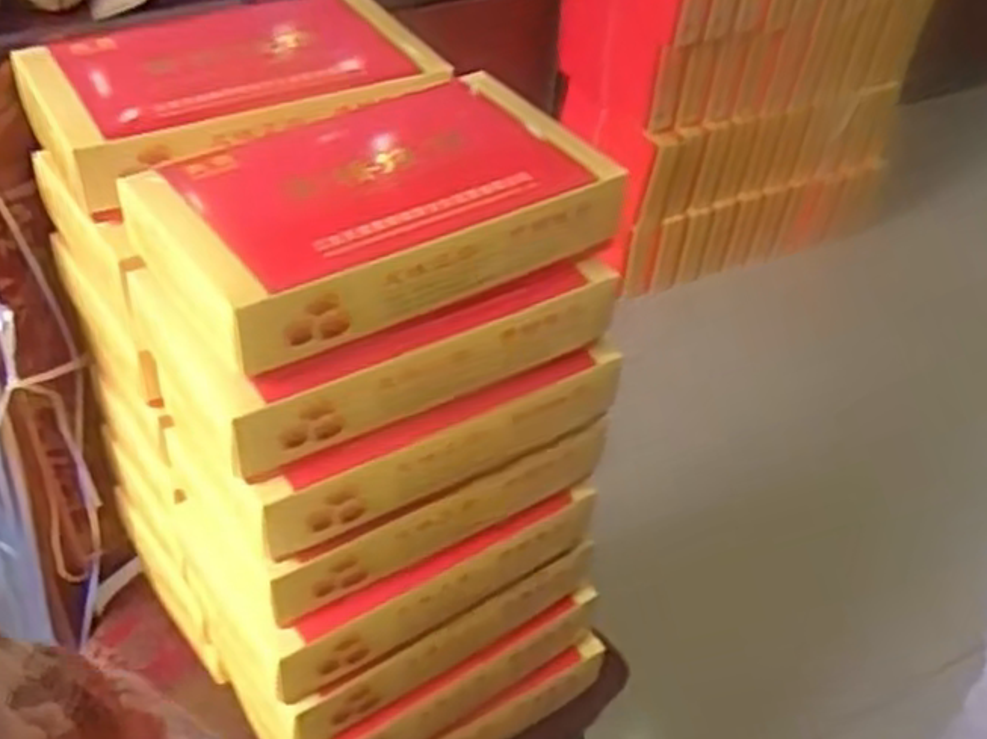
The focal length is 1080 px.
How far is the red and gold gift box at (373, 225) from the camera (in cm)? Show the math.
Endpoints: (165, 286), (587, 145)
Physical span ~ 32.6 cm
Span in the image = sqrt((587 - 165)**2 + (286 - 145)**2) = 445 px
Distance = focal length * physical span / span in the image = 1080 * 32.6 / 445 = 79.1 cm
